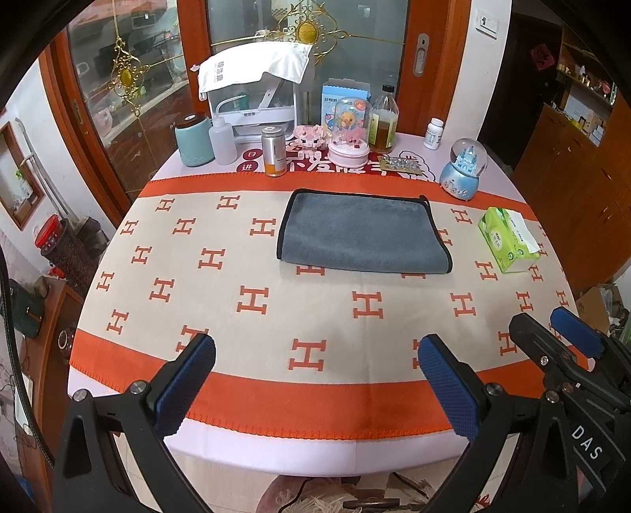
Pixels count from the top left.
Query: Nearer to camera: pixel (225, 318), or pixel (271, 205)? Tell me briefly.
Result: Pixel (225, 318), I think.
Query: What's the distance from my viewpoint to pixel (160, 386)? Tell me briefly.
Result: That's 0.066 m.
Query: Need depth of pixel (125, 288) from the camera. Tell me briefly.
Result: The depth is 0.365 m.
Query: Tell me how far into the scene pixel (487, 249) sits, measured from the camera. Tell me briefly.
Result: Roughly 0.426 m from the viewpoint.
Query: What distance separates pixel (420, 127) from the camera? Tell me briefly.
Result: Pixel (420, 127) sits about 0.700 m away.
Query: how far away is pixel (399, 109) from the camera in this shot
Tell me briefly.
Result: It's roughly 0.660 m from the lens.
